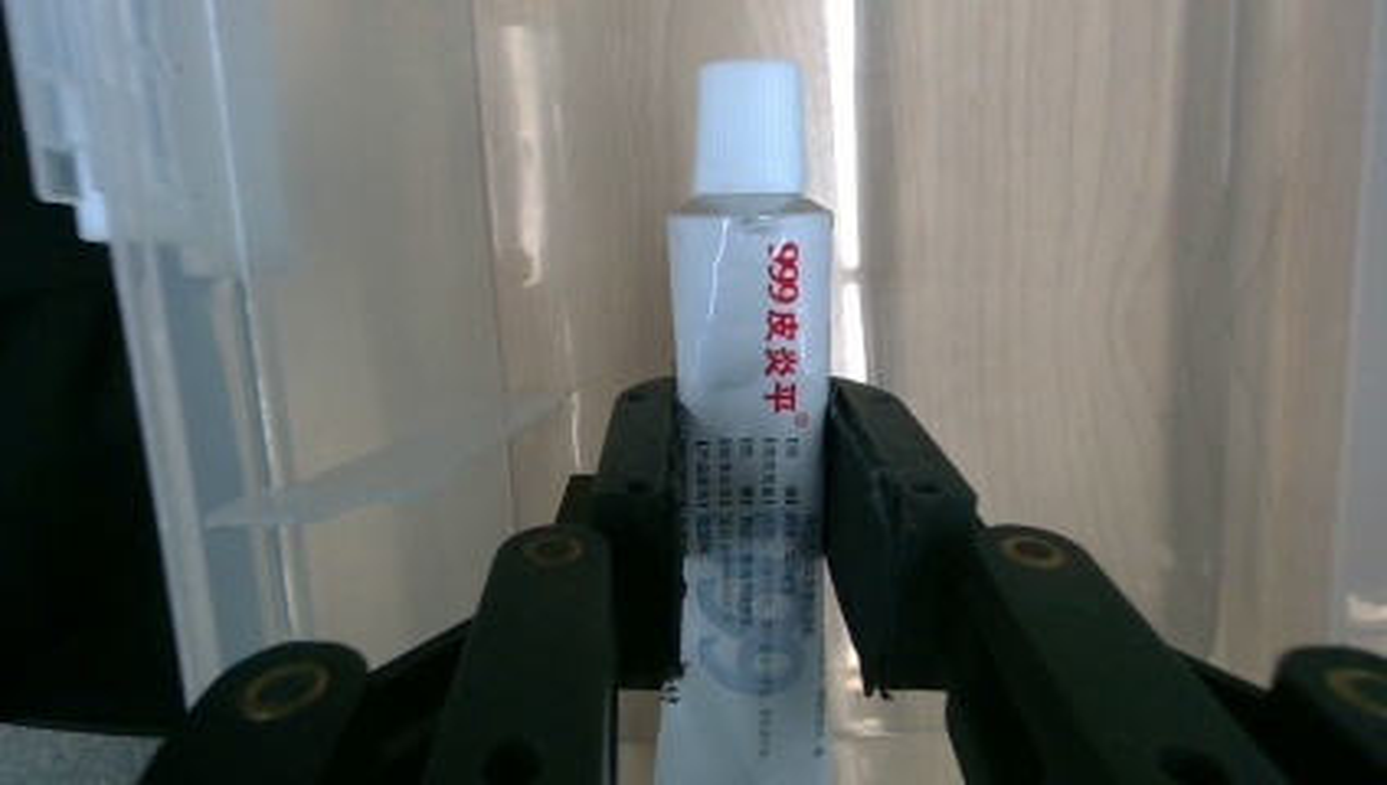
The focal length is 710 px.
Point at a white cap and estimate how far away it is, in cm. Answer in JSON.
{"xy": [747, 122], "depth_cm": 9.0}
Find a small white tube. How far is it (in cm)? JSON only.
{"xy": [747, 394], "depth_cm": 9.1}
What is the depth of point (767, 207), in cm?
8.8
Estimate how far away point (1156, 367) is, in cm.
17.0
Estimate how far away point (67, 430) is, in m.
0.176
